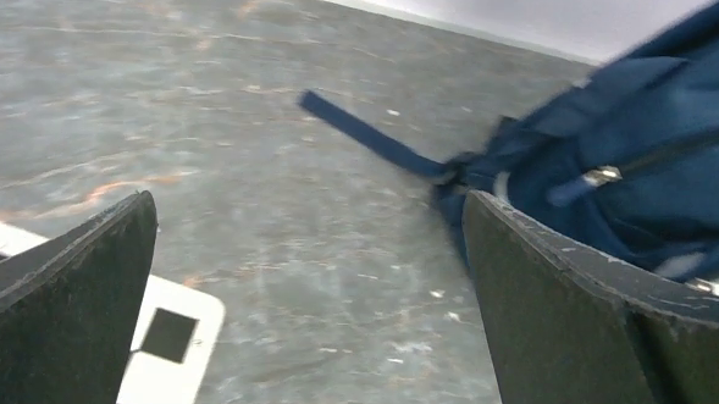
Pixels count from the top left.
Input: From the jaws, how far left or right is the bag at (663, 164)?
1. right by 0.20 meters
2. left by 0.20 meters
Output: 1
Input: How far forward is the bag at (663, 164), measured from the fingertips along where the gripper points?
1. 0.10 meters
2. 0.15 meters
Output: 1
